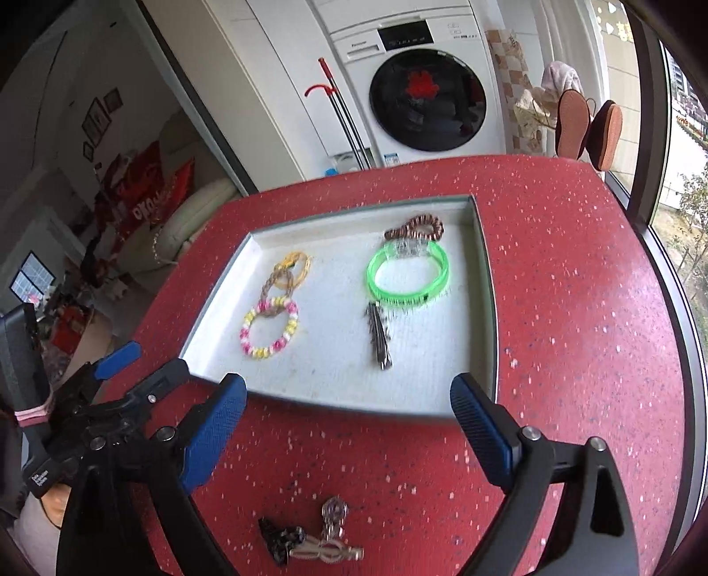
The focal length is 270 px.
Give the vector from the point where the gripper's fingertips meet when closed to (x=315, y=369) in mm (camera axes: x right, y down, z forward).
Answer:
(-27, 19, 92)

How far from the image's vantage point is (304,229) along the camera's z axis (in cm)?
32.5

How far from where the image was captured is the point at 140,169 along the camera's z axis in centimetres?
170.7

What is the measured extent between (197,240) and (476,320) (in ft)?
1.88

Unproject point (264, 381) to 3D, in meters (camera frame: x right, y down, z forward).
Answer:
(-0.074, 0.071, 0.232)

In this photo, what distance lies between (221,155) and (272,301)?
111.5cm

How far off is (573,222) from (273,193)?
513 mm

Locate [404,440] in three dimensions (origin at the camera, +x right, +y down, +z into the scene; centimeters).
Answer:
(3.9, 9.3, 16.5)

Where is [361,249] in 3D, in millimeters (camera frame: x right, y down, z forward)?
(16, -58, 292)

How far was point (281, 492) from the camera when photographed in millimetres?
167

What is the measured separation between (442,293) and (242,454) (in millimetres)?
221

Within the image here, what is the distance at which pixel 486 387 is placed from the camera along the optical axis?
15.3cm

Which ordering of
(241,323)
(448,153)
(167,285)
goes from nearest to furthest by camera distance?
1. (241,323)
2. (167,285)
3. (448,153)

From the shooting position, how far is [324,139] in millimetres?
1173

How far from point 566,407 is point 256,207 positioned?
55.8 cm

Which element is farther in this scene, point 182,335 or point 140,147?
point 140,147

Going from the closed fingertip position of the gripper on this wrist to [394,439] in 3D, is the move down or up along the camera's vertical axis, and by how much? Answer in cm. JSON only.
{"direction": "down", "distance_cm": 5.7}

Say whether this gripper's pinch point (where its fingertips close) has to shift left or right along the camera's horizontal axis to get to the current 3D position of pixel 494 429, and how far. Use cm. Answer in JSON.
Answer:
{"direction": "right", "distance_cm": 4.6}

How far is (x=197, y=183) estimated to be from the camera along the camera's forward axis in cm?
131.3

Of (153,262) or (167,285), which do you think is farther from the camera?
(153,262)

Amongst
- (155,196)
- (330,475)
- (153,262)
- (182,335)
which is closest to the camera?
(330,475)

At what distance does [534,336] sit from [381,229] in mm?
196

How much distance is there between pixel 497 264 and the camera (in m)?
0.22

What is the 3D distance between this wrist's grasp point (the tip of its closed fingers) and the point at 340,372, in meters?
0.09

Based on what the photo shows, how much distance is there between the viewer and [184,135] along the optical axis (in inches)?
48.62

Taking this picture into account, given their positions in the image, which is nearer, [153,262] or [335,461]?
[335,461]

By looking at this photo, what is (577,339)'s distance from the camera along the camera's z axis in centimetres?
15.1
